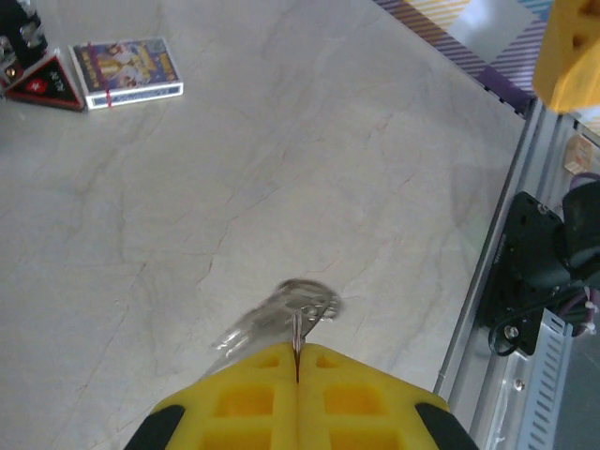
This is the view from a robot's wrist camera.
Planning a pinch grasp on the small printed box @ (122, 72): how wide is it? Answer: 85 mm.
